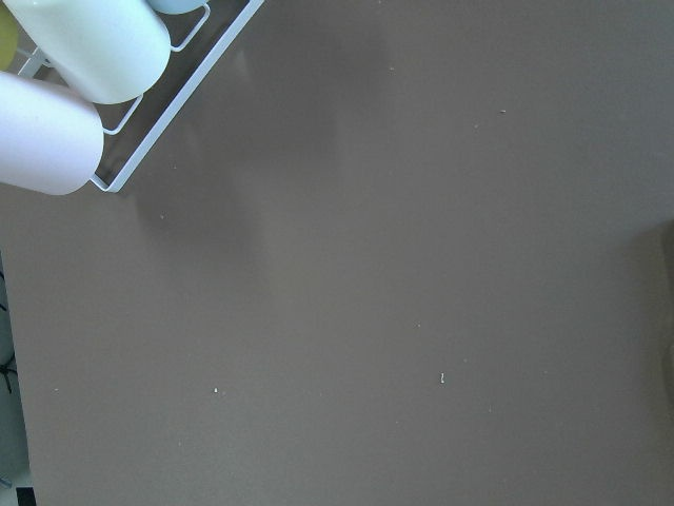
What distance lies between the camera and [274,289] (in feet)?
1.297

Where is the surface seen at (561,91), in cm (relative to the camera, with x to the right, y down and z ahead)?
(16.3, -12.0, 35.5)

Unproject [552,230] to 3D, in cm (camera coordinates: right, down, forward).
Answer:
(15.7, -1.9, 35.9)

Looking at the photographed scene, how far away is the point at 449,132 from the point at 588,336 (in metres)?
0.182

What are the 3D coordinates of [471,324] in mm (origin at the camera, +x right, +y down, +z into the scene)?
(101, 52, 370)

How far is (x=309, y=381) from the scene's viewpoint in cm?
39.3

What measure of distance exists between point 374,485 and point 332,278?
16.6 centimetres

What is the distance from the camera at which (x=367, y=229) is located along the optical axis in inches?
15.01

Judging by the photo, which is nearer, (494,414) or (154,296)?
(494,414)

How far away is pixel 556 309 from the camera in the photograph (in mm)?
360

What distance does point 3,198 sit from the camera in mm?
433

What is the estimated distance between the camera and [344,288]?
38.6 cm

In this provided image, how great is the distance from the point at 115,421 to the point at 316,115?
1.017 feet

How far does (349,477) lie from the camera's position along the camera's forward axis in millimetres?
390

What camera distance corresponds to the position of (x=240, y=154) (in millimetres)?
396

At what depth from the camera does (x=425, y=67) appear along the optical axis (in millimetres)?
370

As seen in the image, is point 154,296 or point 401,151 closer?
point 401,151

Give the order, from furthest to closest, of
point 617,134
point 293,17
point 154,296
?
1. point 154,296
2. point 293,17
3. point 617,134

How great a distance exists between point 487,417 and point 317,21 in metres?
0.331

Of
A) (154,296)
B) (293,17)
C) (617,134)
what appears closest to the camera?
(617,134)

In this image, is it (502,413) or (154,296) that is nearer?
(502,413)

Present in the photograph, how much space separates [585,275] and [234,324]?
27.2 centimetres

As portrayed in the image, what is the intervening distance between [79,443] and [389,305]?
29.9 centimetres
